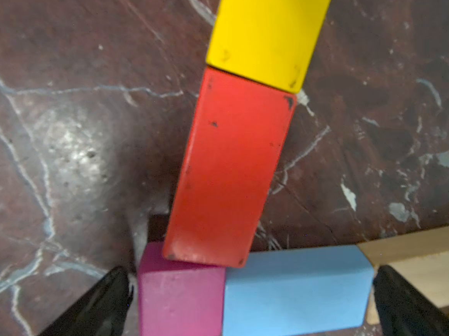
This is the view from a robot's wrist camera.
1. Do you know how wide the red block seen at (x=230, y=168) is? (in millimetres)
I'd estimate 29 mm.
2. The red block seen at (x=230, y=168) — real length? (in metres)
Around 0.060 m, longest side.
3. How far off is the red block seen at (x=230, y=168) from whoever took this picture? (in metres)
Roughly 0.082 m.
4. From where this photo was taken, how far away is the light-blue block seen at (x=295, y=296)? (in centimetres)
10.1 cm from the camera.
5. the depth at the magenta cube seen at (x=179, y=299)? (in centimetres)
Its depth is about 9.1 cm.
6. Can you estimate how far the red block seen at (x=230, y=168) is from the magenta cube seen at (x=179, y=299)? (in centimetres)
approx 4.9 cm
